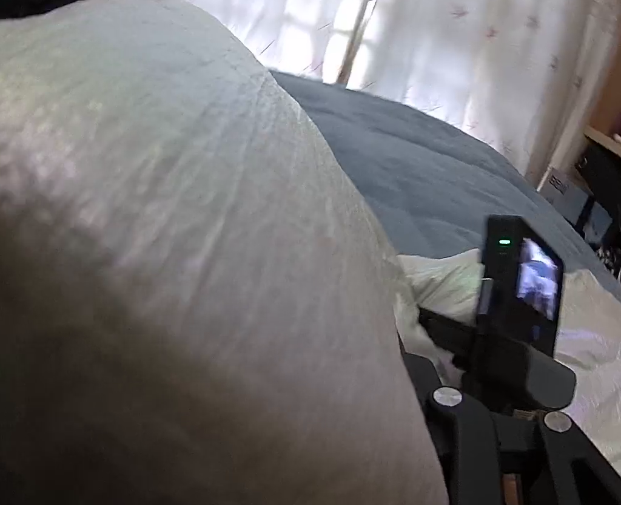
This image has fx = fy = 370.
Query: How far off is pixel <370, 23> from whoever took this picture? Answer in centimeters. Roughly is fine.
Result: Around 108 centimeters.
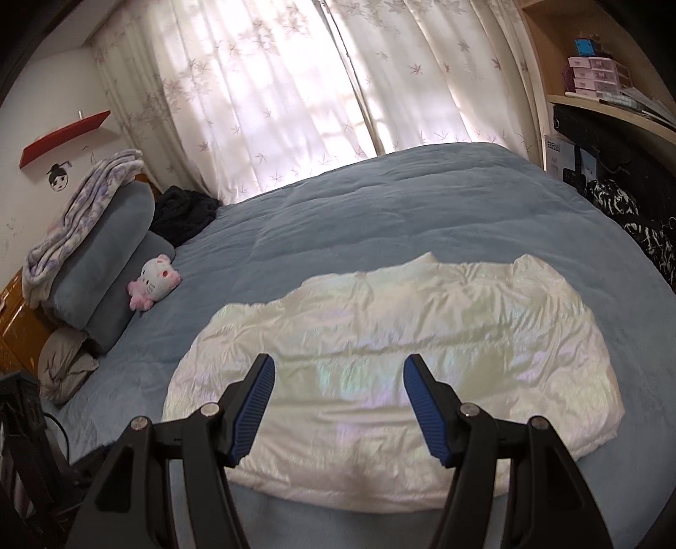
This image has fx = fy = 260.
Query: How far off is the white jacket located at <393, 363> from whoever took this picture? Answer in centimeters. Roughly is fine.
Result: Around 28 centimeters.
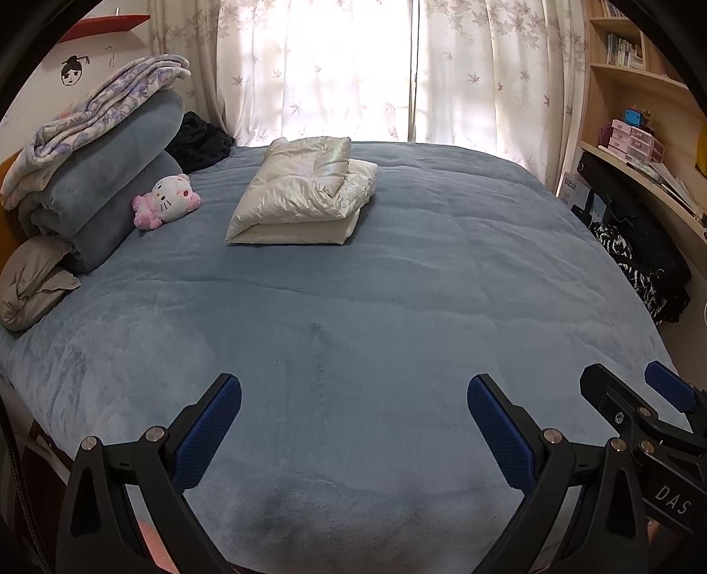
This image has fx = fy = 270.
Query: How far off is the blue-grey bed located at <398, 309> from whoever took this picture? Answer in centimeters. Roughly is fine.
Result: Around 43 centimeters.
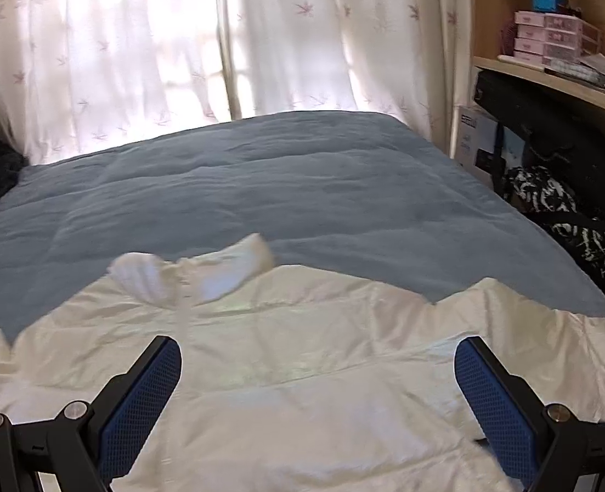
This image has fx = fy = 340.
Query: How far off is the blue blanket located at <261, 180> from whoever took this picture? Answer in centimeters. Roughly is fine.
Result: Around 74 centimeters.
